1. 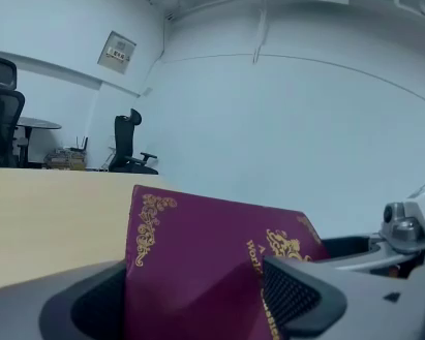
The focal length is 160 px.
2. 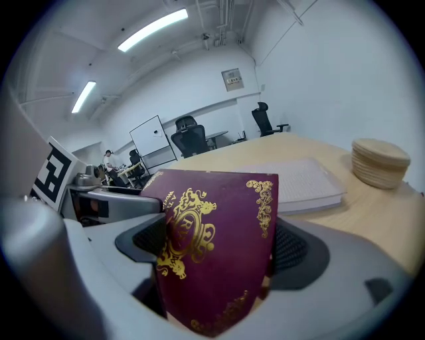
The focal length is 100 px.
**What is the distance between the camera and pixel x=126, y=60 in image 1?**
In camera coordinates, pixel x=126, y=60 in image 1 has a depth of 1.94m.

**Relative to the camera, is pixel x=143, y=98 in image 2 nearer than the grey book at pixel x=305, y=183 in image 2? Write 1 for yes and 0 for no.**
0

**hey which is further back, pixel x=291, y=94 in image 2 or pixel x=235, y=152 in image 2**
Given pixel x=291, y=94 in image 2 and pixel x=235, y=152 in image 2, the farther one from the lens is pixel x=291, y=94 in image 2.

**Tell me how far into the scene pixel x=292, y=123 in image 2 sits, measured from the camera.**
Relative to the camera, pixel x=292, y=123 in image 2 sits at a depth of 1.50m.

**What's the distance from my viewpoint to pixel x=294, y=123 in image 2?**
Seen from the camera, pixel x=294, y=123 in image 2 lies at a depth of 1.46m.

